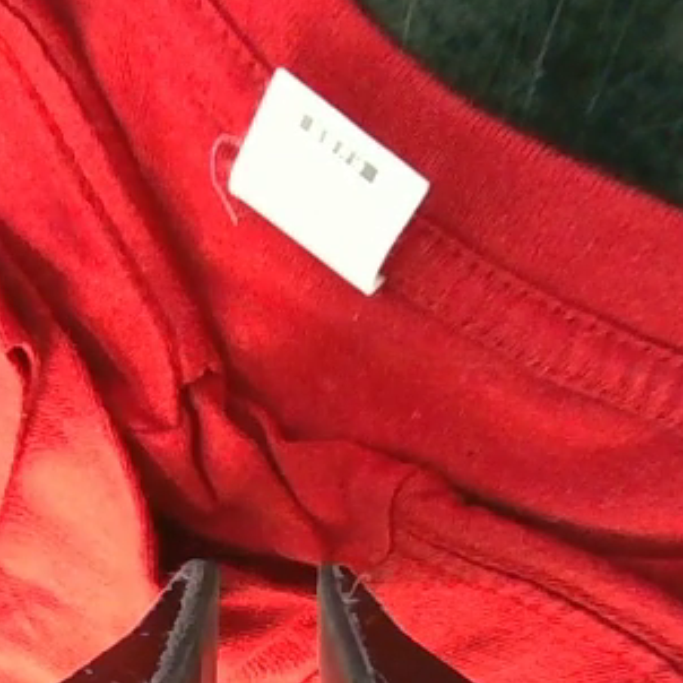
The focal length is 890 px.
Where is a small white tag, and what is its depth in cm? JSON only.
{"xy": [329, 188], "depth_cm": 11.8}
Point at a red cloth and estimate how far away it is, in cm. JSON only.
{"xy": [656, 467], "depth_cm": 12.1}
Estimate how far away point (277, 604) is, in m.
0.16
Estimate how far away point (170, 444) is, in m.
0.15
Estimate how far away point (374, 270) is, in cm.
12.1
